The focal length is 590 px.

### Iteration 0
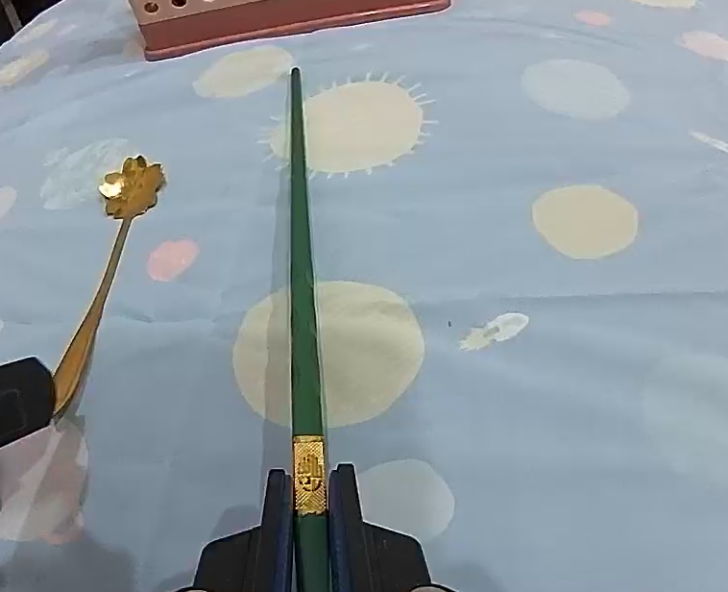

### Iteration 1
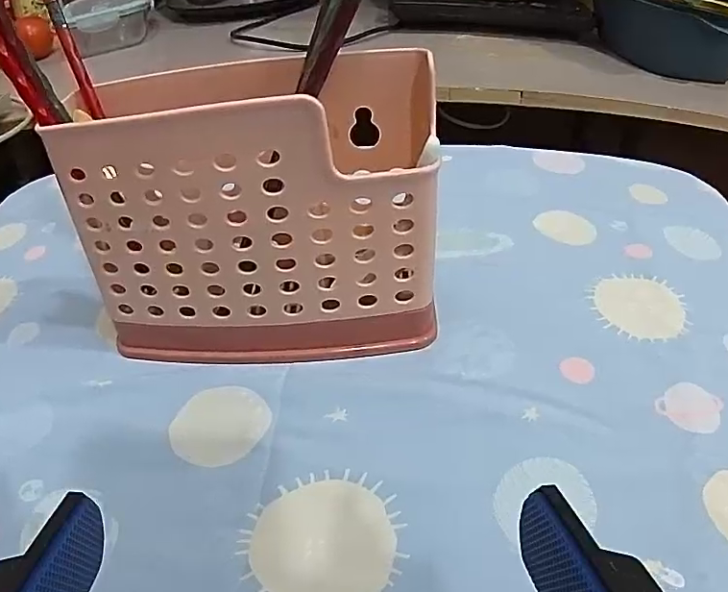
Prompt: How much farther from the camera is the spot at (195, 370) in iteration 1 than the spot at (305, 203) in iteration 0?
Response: 122 millimeters

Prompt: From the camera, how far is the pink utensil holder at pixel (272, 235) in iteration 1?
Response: 273 millimeters


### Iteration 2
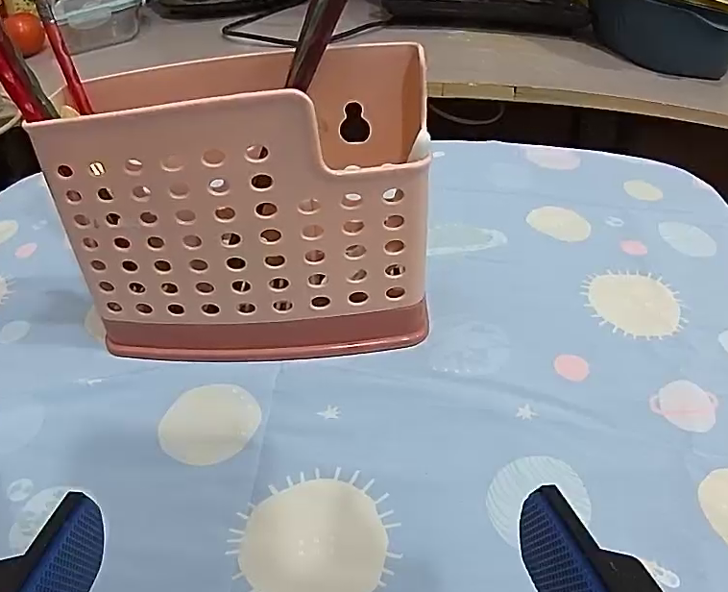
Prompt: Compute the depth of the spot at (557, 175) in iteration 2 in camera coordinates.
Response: 467 millimeters

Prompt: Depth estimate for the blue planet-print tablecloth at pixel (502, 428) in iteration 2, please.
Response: 272 millimeters

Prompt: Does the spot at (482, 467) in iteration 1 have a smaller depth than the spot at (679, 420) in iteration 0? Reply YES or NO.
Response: NO

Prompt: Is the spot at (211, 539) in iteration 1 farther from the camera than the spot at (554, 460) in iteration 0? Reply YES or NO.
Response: YES

